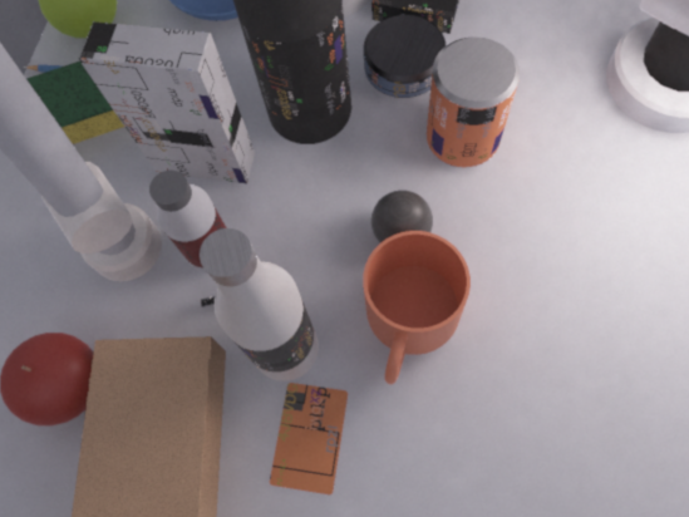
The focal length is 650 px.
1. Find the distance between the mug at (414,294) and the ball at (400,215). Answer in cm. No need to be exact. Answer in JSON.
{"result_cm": 8}
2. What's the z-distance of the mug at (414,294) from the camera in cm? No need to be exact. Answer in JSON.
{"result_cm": 59}
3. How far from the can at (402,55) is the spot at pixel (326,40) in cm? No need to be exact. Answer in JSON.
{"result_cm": 14}
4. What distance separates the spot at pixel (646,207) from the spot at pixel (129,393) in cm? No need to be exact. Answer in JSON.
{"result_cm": 49}
